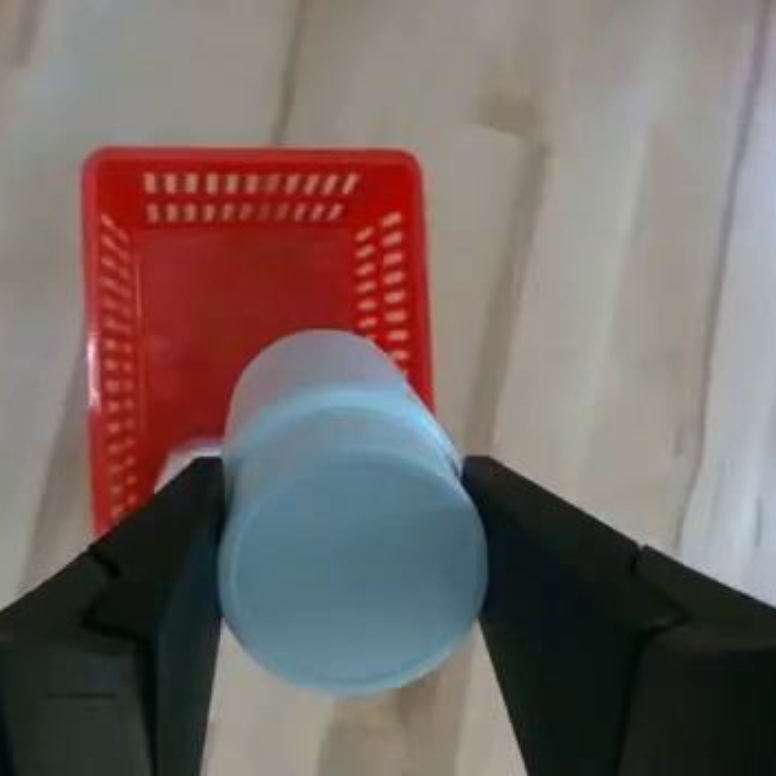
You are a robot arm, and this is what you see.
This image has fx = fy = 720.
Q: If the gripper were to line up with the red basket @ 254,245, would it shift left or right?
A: left
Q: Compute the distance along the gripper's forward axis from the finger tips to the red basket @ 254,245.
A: approximately 19.2 centimetres
